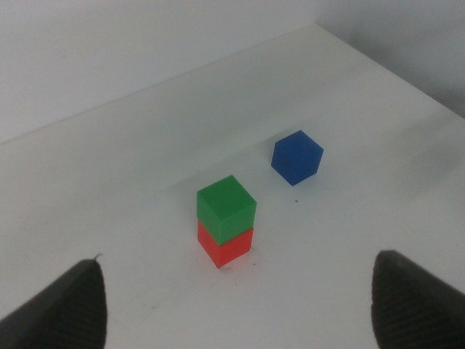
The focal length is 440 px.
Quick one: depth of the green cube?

48.8 centimeters

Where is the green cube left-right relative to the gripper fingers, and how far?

0.2 centimeters left

